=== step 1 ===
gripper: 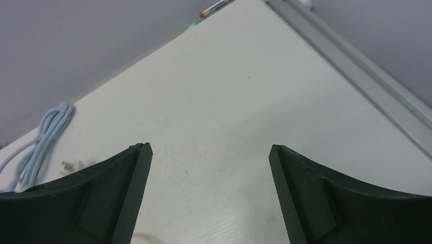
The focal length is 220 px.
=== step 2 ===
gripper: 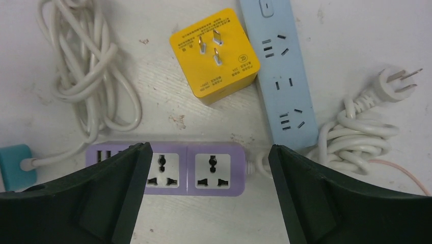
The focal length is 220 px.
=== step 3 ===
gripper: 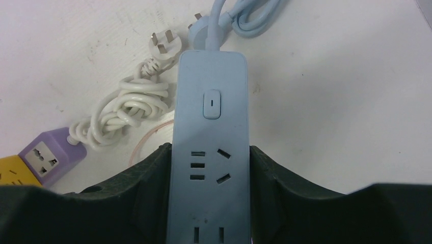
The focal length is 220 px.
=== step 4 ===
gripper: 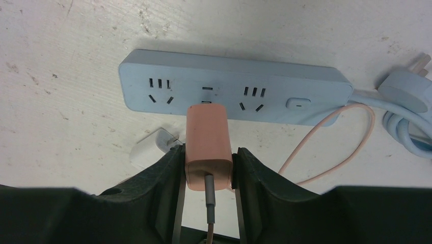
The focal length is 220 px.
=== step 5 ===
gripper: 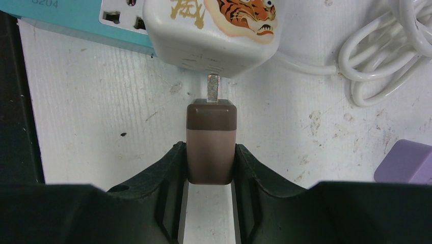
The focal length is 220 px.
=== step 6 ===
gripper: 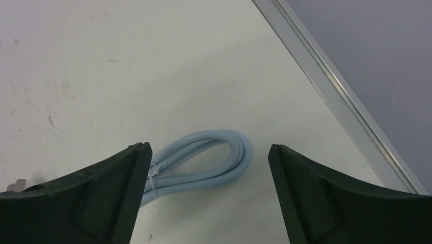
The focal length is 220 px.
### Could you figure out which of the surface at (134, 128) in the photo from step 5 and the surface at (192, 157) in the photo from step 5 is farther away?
That would be the surface at (134, 128) in the photo from step 5.

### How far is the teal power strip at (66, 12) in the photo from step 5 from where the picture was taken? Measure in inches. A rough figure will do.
Looks like 5 inches.

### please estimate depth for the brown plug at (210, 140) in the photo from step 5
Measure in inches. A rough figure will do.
5 inches or so.

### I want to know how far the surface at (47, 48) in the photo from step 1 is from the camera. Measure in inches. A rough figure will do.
It's roughly 16 inches from the lens.

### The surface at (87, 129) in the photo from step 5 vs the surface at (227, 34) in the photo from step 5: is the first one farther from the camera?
yes

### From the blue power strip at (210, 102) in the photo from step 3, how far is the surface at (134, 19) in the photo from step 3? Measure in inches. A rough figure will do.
Approximately 8 inches.

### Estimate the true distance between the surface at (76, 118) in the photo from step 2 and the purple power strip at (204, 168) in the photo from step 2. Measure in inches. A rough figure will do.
Straight line: 6 inches.

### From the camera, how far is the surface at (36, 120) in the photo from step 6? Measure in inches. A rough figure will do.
The surface at (36, 120) in the photo from step 6 sits about 8 inches away.

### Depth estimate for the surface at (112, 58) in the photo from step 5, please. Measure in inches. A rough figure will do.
I'd estimate 7 inches.

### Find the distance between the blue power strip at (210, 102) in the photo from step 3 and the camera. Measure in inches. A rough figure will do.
The camera is 5 inches from the blue power strip at (210, 102) in the photo from step 3.

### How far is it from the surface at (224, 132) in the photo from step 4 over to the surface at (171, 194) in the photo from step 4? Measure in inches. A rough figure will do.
About 2 inches.

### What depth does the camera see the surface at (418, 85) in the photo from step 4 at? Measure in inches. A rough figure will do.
6 inches, roughly.

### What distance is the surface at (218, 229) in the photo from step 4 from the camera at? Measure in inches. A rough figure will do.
I'd say 15 inches.

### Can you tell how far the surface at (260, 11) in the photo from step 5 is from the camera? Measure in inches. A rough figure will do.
About 3 inches.

